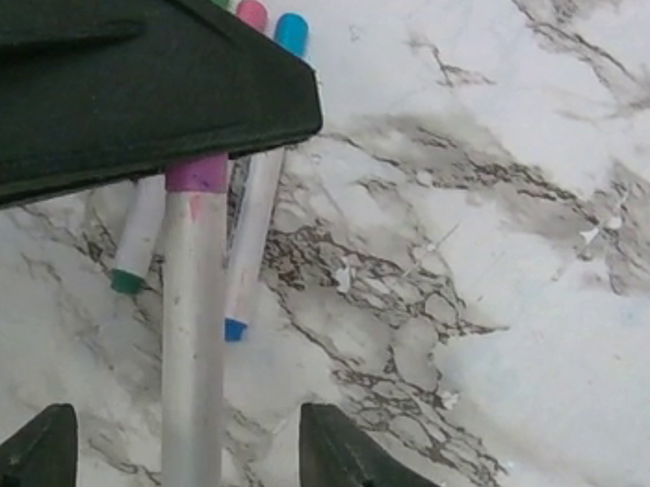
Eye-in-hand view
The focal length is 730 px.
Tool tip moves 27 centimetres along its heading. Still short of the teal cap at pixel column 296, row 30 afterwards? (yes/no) No
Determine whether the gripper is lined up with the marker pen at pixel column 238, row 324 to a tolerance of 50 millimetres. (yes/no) No
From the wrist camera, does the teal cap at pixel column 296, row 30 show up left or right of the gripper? Right
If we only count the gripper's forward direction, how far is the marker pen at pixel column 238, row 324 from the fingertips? 8 centimetres
